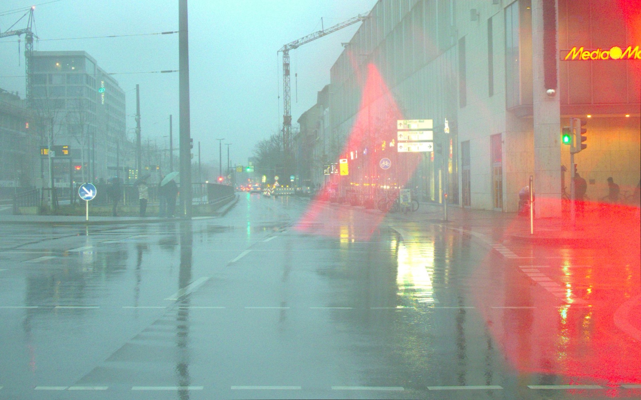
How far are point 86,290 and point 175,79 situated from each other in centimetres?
787

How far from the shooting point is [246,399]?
25.6ft

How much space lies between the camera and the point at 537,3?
48241 millimetres

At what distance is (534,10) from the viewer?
48.3 metres

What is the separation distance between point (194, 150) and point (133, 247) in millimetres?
7253

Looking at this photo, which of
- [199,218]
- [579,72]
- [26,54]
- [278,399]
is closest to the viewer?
[278,399]

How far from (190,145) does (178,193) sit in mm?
2187

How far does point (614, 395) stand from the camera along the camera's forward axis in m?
8.06

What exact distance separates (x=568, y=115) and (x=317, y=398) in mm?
38674

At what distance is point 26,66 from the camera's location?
38618 mm

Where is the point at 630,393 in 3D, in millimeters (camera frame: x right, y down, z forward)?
(2213, 1393, 8123)

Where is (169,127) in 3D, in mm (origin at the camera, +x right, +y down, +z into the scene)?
(-5194, -2363, 39786)

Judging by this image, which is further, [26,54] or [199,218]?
[199,218]

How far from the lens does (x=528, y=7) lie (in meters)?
48.3

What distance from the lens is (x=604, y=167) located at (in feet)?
167

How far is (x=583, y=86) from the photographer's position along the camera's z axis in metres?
48.3

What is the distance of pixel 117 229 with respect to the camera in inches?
1554

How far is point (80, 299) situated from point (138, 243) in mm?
2730

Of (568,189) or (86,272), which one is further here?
(568,189)

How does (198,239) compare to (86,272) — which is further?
(198,239)

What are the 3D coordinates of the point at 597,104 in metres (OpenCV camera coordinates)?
(11.82, -3.85, 48.47)

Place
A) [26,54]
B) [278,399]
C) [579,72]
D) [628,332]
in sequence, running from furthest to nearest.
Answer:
[579,72] → [26,54] → [628,332] → [278,399]

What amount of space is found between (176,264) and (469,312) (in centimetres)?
2094
